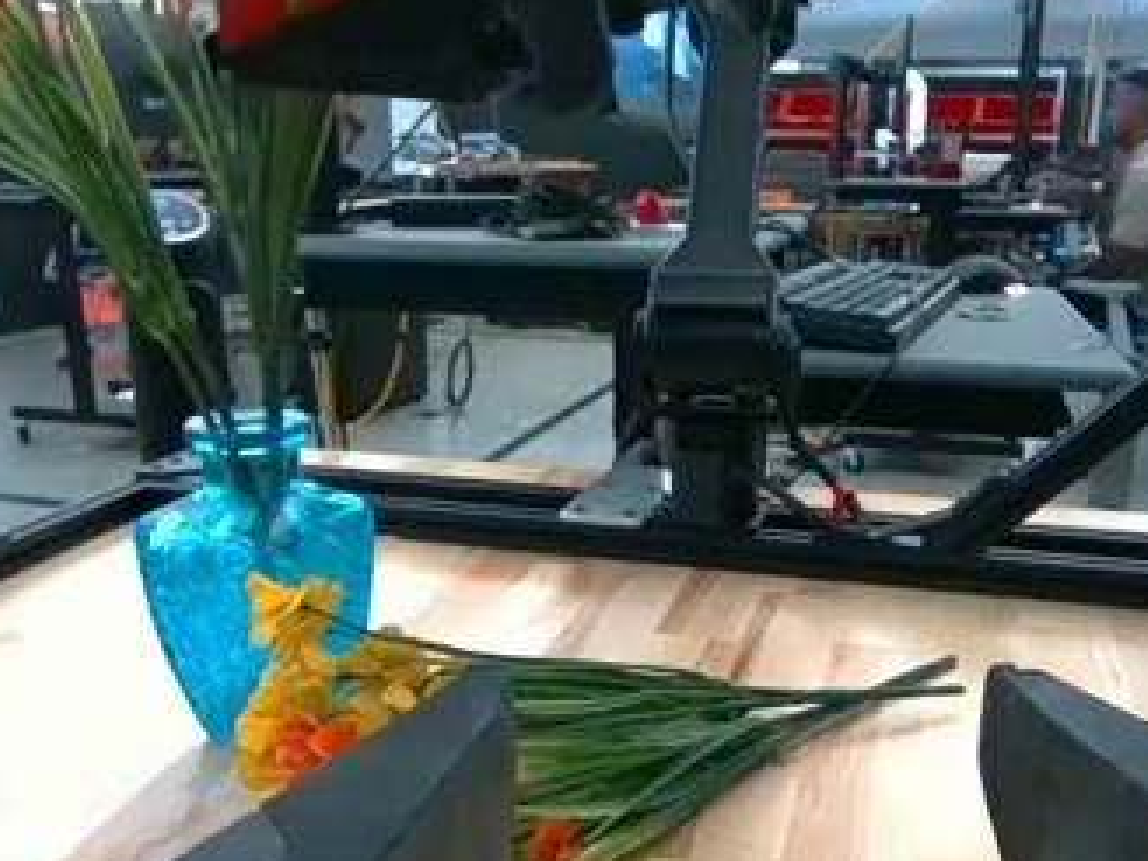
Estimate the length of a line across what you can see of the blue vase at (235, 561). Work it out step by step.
Actual size ~ 8.1 cm
Endpoints: (155, 619), (334, 490)
Size in the image = sqrt((334 - 155)**2 + (619 - 490)**2) = 221 px
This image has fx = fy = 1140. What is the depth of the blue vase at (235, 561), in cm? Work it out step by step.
Distance = focal length * actual size / size in the image = 1140 * 8.1 / 221 = 41.8 cm
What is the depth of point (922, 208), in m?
3.448
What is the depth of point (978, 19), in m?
4.623
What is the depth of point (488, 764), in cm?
9.1
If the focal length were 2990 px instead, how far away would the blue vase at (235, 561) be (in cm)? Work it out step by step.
Distance = focal length * actual size / size in the image = 2990 * 8.1 / 221 = 109.6 cm
